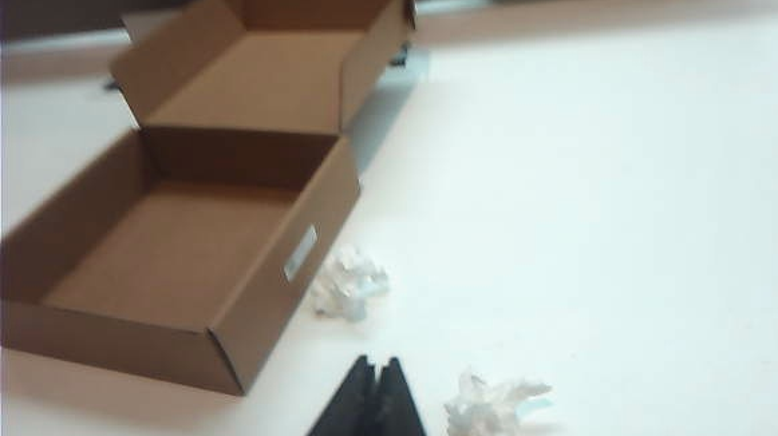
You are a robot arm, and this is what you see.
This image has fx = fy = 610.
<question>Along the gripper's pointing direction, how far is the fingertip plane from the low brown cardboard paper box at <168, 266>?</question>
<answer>28 cm from the fingertips.</answer>
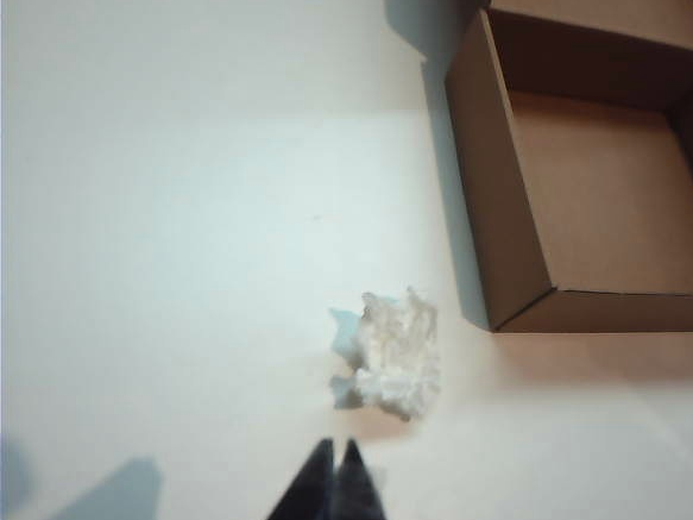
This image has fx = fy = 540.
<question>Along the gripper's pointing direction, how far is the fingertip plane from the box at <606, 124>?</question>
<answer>34 cm from the fingertips.</answer>
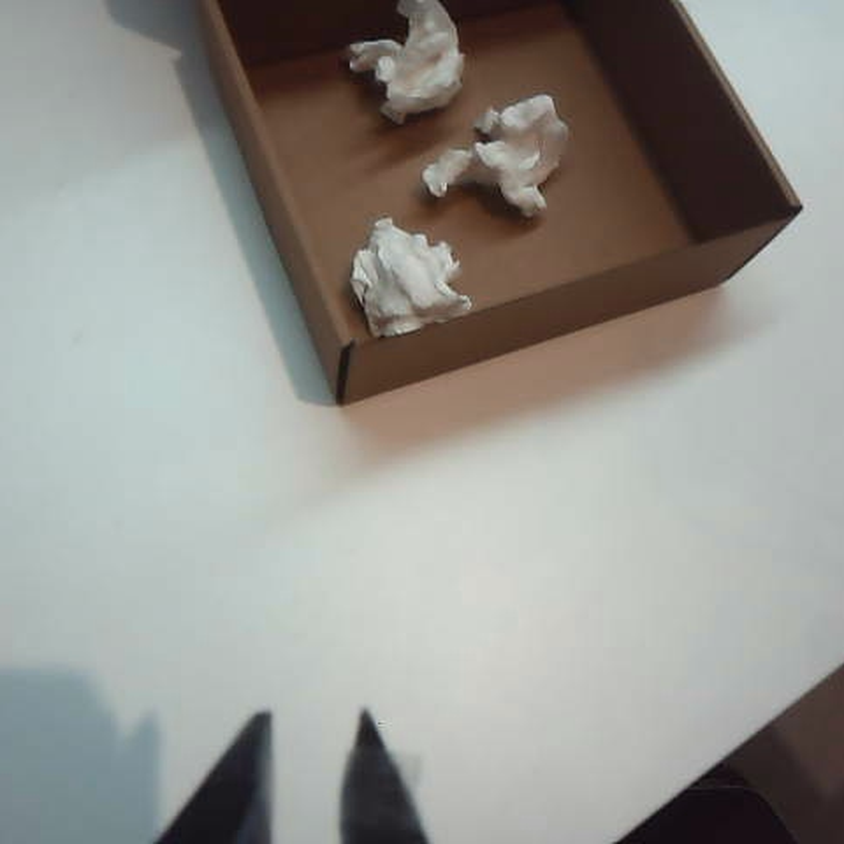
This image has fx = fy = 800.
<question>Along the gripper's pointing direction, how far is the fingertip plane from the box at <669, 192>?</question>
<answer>34 cm from the fingertips.</answer>
